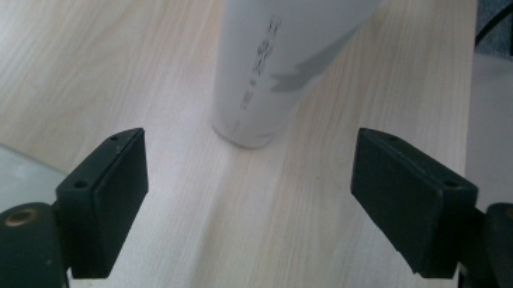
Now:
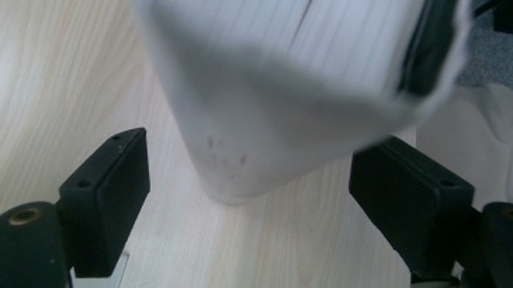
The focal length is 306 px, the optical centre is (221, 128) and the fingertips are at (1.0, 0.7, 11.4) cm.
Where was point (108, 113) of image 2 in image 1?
[108, 33]
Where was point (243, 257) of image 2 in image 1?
[253, 212]
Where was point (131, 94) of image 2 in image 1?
[138, 16]
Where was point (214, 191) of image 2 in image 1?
[226, 129]
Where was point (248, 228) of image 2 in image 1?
[261, 178]
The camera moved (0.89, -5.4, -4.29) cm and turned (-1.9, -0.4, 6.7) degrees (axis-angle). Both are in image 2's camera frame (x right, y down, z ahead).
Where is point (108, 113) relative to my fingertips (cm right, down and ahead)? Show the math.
In image 1: (108, 33)
Lens distortion: small
With the camera's turn undone = (108, 33) rotated by (1.9, 0.4, -6.7) degrees = (98, 36)
Shift in y = 36 - 113 = -77 px
Pixels from centre = 36 - 128 = -92 px
Depth = (focal length · move down - pixels from centre · move ahead) / shift = (306 · (-5.4) - (-92) · (-4.29)) / (-77) = (-1652.4 - 394.68) / (-77) = -2047.08 / (-77) = 26.6 cm
Right of the camera = (x - centre x) · depth / focal length = (108 - 221) · 26.6 / 306 = -9.8 cm
Down from the camera = (y - centre y) · depth / focal length = (113 - 128) · 26.6 / 306 = -1.3 cm
Offset = (right, down, depth) - fingertips = (-9.8, -1.3, 26.6) - (1.0, 0.7, 11.4) = (-10.8, -2.0, 15.2) cm
Would the fingertips close on that exact spot? no
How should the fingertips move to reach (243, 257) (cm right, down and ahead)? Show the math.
In image 1: (253, 212)
Lens distortion: small
With the camera's turn undone = (253, 212) rotated by (1.9, 0.4, -6.7) degrees = (264, 197)
Shift in y = 197 - 257 = -60 px
Pixels from centre = 197 - 128 = 69 px
Depth = (focal length · move down - pixels from centre · move ahead) / shift = (306 · (-5.4) - 69 · (-4.29)) / (-60) = (-1652.4 - (-296.01)) / (-60) = -1356.39 / (-60) = 22.6 cm
Right of the camera = (x - centre x) · depth / focal length = (243 - 221) · 22.6 / 306 = 1.6 cm
Down from the camera = (y - centre y) · depth / focal length = (257 - 128) · 22.6 / 306 = 9.5 cm
Offset = (right, down, depth) - fingertips = (1.6, 9.5, 22.6) - (1.0, 0.7, 11.4) = (0.6, 8.8, 11.2) cm
Would the fingertips close on that exact spot? no
